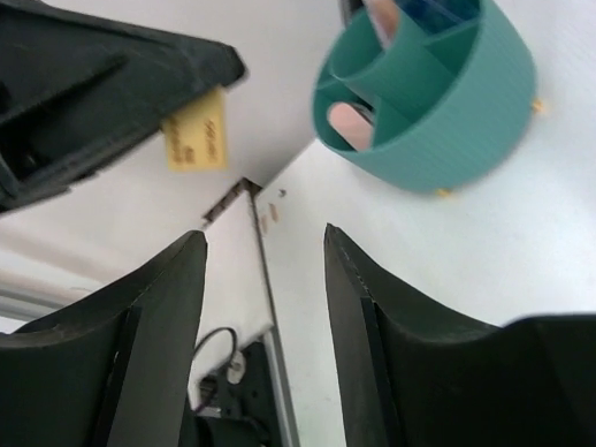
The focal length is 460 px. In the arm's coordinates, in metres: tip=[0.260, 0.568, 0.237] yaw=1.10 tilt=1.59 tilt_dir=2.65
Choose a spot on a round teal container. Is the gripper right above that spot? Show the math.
Round teal container: at (451, 95)
Going straight down, the gripper lands at: (535, 376)
Gap right in the picture ≈ 0.042 m (measured in the arm's xy plane; from this camera angle, the point appears left of the landing spot)
Gap up in the picture ≈ 0.124 m
Picture right, in the arm's axes = (cos(yaw), sin(yaw)) = (cos(1.10), sin(1.10)) = (0.454, 0.891)
Picture up, in the arm's axes = (-sin(yaw), cos(yaw)) = (-0.891, 0.454)
Move = gap right × picture right + gap up × picture up = 0.042 × (0.454, 0.891) + 0.124 × (-0.891, 0.454) = (-0.091, 0.094) m
Target = tip + move = (0.260, 0.568) + (-0.091, 0.094) = (0.169, 0.662) m
Length of the move = √((-0.091)² + 0.094²) = 0.131 m
Lined up (within 0.02 m)? 0.131 ≥ 0.02, so no
